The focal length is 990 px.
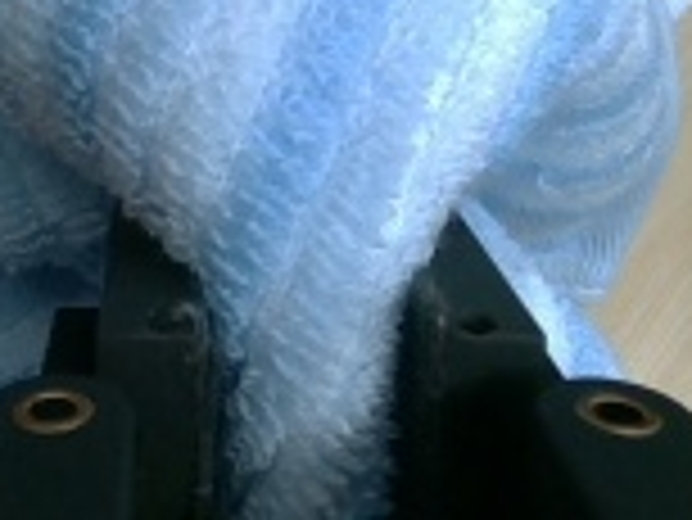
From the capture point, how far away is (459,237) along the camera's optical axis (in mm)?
94

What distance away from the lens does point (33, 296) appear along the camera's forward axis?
0.378 ft

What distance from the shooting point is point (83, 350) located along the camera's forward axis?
0.282 ft

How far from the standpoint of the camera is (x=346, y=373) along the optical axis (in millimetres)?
84

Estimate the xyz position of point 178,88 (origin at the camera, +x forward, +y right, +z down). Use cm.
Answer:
(8.2, -1.4, -1.5)

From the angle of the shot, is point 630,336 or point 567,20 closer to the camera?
point 567,20

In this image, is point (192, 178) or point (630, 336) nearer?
point (192, 178)

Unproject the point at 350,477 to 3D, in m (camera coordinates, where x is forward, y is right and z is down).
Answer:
(0.086, 0.000, 0.018)

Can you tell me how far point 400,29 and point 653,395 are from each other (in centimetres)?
3.6

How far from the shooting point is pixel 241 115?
0.083m

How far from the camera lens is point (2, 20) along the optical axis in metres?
0.085

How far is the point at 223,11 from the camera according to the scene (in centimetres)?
8.3

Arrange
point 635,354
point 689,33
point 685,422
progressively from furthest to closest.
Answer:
point 689,33 > point 635,354 > point 685,422

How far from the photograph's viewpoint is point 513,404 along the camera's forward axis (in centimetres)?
8.1

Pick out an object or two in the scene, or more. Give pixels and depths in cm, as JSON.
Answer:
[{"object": "towel", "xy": [296, 38], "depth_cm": 8.5}]

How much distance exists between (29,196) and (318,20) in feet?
0.123

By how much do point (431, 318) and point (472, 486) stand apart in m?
0.014

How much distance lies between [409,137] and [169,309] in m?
0.025
